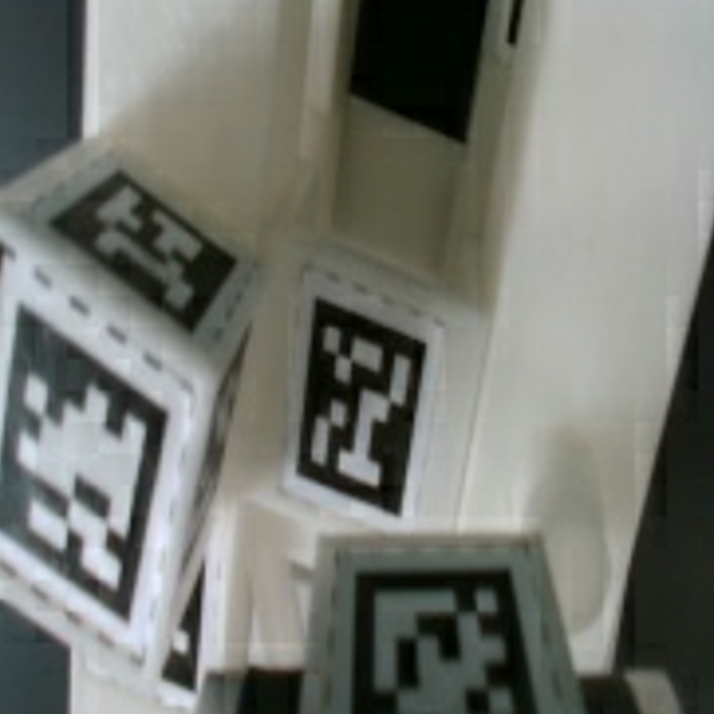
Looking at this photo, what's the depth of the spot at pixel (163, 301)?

8.4 cm

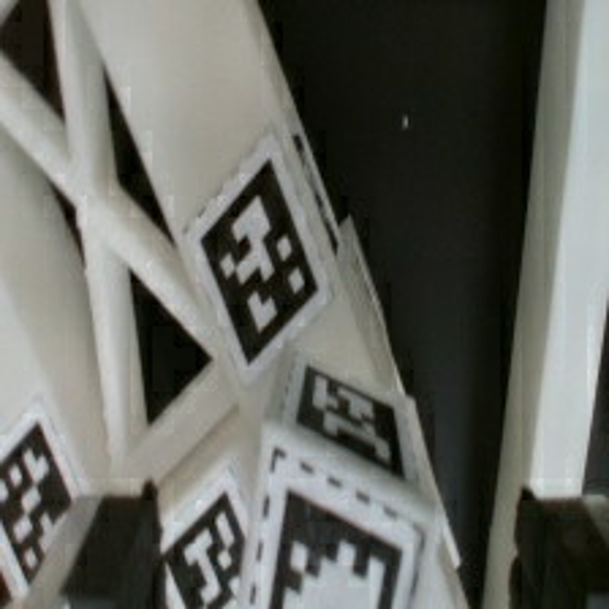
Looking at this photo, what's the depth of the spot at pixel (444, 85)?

18.3 cm

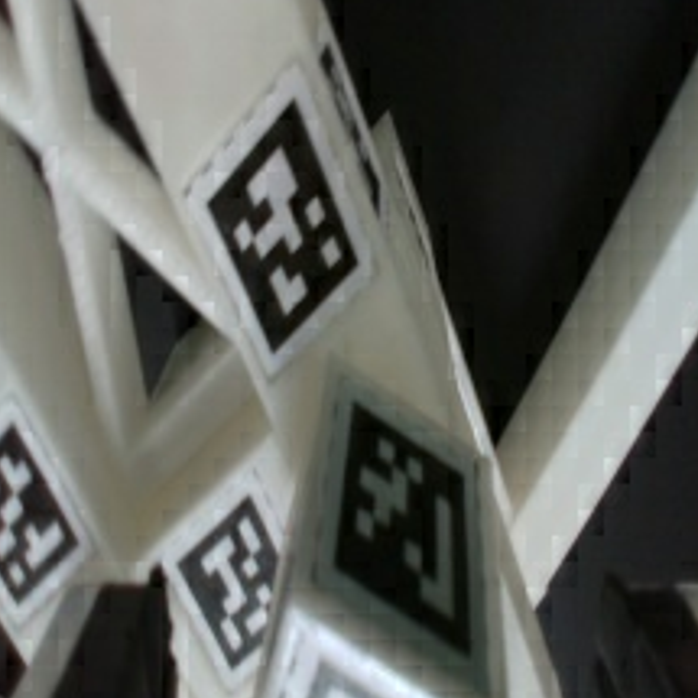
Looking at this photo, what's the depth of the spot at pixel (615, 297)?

16.9 cm

